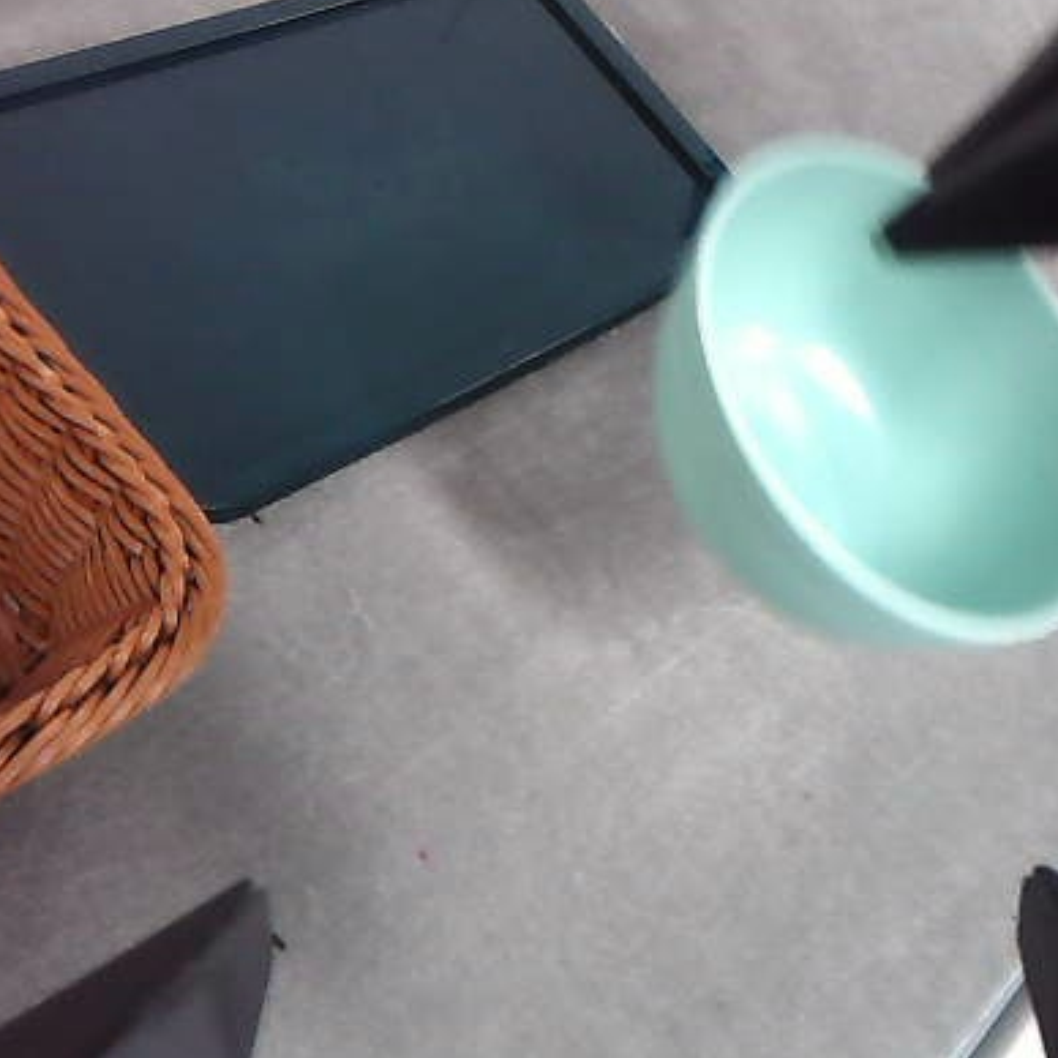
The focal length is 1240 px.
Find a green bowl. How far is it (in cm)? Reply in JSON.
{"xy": [887, 434], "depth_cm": 37.0}
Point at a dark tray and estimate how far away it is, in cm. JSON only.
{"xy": [312, 216], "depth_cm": 41.3}
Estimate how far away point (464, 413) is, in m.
0.41
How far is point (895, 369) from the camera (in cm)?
36.4
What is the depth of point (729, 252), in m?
0.32
